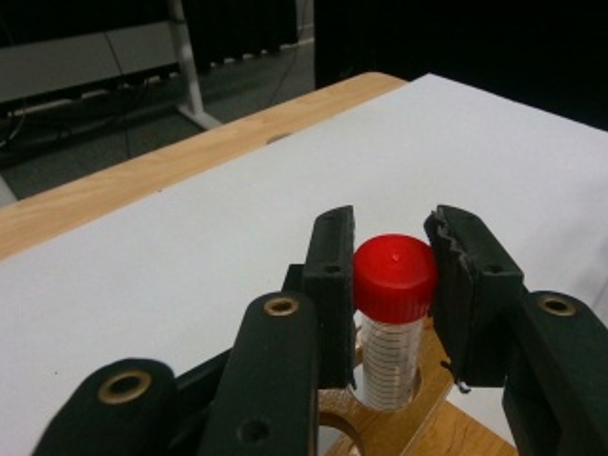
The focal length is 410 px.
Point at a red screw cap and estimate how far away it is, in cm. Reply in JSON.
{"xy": [392, 261], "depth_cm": 8.6}
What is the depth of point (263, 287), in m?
0.262
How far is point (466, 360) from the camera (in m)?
0.077
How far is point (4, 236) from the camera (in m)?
0.313
